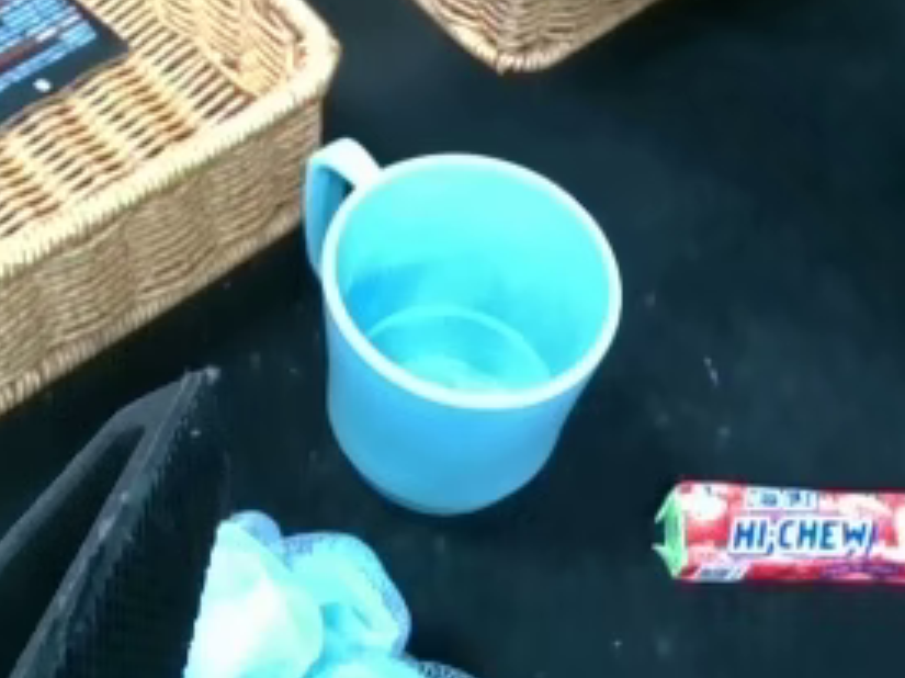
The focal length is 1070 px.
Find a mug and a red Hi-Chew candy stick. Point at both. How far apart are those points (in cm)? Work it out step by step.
Mug: at (459, 248), depth ≈ 31.9 cm
Red Hi-Chew candy stick: at (765, 534), depth ≈ 34.3 cm
Offset in the image plane ≈ 13.1 cm
Depth offset = 34.3 − 31.9 = 2.4 cm
Total distance = √(offset in the image plane² + depth offset²) = √(13.1² + 2.4²) = 13.3 cm
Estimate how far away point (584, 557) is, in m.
0.348
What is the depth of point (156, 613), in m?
0.101
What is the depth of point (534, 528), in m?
0.350
